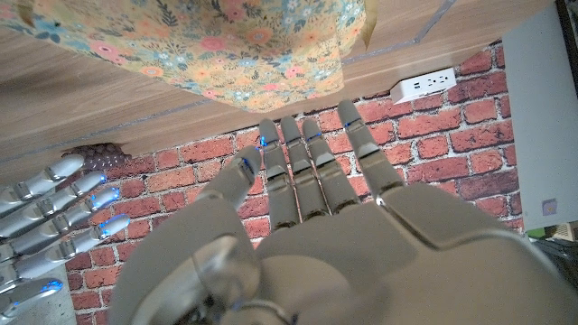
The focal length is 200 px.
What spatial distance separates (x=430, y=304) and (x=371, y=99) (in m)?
0.676

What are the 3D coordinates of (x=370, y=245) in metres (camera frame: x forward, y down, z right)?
(0.061, 0.022, 0.026)

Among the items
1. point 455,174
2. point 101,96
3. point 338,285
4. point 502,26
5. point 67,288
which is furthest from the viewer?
point 67,288

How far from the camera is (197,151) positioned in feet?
2.270

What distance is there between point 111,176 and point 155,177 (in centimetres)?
17.2

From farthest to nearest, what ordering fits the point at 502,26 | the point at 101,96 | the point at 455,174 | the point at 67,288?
1. the point at 67,288
2. the point at 455,174
3. the point at 502,26
4. the point at 101,96

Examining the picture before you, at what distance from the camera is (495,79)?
600 mm

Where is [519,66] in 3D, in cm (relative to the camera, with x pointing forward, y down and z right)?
(59.3, -27.4, 69.3)

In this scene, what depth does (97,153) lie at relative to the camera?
1.622ft

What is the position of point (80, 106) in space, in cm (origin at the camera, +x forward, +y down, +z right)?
(31.7, -8.9, -32.2)

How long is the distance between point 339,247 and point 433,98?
74.3 centimetres

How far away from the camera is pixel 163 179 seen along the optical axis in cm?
70.6

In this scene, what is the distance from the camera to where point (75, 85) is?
266mm

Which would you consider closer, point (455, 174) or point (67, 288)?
point (455, 174)

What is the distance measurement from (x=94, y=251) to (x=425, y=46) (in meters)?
1.145

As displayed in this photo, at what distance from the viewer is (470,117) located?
1.996 ft

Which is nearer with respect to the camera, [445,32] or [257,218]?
[445,32]

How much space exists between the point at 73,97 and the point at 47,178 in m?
0.149

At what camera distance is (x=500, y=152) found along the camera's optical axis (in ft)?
1.976

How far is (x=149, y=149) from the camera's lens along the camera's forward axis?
66.4 cm

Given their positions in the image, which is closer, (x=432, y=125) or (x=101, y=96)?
(x=101, y=96)

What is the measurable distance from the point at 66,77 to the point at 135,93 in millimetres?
79

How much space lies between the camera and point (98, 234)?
214mm
